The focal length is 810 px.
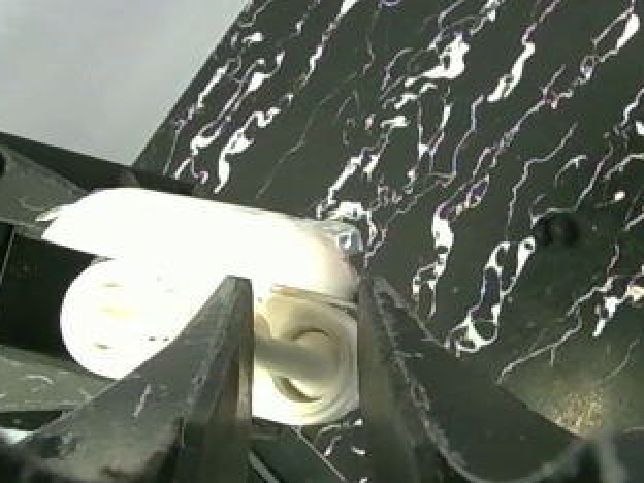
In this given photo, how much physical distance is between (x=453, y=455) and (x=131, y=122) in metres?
0.768

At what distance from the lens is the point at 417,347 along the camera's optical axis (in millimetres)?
107

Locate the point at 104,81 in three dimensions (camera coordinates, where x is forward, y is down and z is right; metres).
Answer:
(0.759, -0.153, -0.207)

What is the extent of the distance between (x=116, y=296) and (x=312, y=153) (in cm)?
50.3

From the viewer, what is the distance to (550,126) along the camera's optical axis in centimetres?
55.8

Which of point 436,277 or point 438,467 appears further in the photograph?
point 436,277

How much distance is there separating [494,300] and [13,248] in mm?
381

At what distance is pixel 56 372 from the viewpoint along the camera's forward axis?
180 mm

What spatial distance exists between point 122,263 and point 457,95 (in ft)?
1.571

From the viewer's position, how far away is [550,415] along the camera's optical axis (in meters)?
0.498

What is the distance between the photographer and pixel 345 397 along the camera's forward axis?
6.27 inches

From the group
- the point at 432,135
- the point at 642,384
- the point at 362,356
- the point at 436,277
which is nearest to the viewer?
the point at 362,356

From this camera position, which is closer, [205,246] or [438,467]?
[438,467]

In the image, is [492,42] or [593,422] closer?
[593,422]

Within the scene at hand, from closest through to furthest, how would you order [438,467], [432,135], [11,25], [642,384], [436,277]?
[438,467], [642,384], [436,277], [432,135], [11,25]

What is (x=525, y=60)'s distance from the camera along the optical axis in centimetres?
58.4

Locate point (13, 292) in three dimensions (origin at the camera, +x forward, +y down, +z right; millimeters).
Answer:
(216, 13, -82)

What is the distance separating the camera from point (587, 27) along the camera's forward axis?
0.567 meters

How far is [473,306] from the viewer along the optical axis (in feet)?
1.791

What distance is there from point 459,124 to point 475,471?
0.548 m

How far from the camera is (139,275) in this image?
163 mm

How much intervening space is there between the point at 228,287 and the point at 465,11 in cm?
54.1

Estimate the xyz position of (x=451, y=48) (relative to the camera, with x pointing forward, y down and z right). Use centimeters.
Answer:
(62.2, -15.0, 10.0)
